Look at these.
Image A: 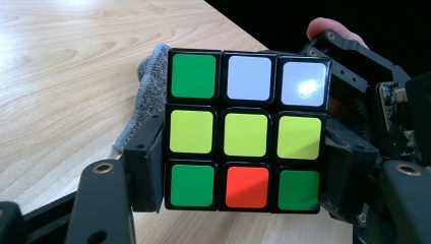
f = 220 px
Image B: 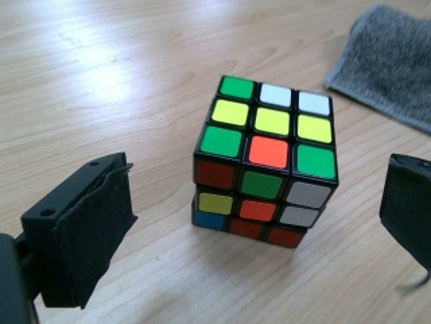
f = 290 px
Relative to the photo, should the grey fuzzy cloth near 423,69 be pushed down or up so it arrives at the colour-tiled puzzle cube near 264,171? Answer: Down
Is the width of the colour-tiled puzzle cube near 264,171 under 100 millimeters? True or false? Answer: True
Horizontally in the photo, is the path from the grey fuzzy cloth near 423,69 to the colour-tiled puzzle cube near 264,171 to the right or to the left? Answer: Left
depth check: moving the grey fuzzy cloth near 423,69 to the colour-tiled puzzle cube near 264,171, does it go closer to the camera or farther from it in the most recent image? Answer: Closer
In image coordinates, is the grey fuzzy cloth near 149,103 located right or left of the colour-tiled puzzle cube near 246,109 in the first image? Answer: Left
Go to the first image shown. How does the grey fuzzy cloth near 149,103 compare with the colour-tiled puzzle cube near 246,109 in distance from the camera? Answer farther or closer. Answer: Farther
